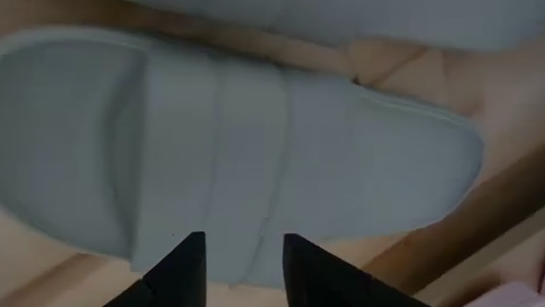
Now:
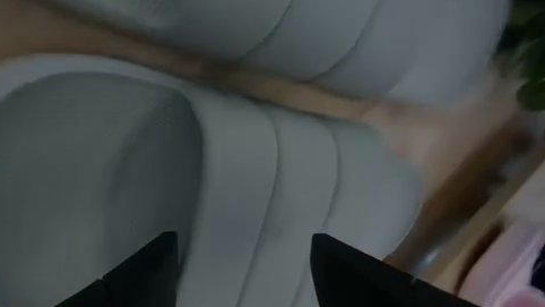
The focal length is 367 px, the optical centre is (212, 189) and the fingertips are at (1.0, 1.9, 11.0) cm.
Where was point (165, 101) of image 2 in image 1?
[137, 61]
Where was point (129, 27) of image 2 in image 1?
out of view
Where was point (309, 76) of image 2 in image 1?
[267, 24]
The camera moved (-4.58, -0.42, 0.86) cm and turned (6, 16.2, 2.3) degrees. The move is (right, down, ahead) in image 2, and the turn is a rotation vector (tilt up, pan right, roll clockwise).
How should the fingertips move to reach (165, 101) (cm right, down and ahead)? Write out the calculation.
In image 1: (137, 61)
Lens distortion: small
Corrected for the turn = (137, 61) rotated by (-6, -16.2, -2.3) degrees = (18, 97)
Parallax in x = 18 - 165 = -147 px
Pixels from centre = 18 - 212 = -194 px
Depth = (focal length * move right - pixels from centre * move ahead) / parallax = (367 * (-4.58) - (-194) * 0.86) / (-147) = (-1680.86 - (-166.84)) / (-147) = -1514.02 / (-147) = 10.3 cm
Right of the camera = (x - centre x) * depth / focal length = (165 - 212) * 10.3 / 367 = -1.3 cm
Down from the camera = (y - centre y) * depth / focal length = (101 - 189) * 10.3 / 367 = -2.5 cm
From the fingertips = (right, down, depth) - fingertips = (-1.3, -2.5, 10.3) - (1.0, 1.9, 11.0) = (-2.3, -4.4, -0.7) cm
Between the fingers? no
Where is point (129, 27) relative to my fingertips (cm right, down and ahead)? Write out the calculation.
In image 1: out of view, so can't triangulate
Depth by eye ≈ 9.8 cm
Right of the camera = (x - centre x) * depth / focal length = (129 - 212) * 9.8 / 367 = -2.2 cm
Down from the camera = (y - centre y) * depth / focal length = (27 - 189) * 9.8 / 367 = -4.3 cm
From the fingertips = (right, down, depth) - fingertips = (-2.2, -4.3, 9.8) - (1.0, 1.9, 11.0) = (-3.2, -6.2, -1.2) cm
Between the fingers? no
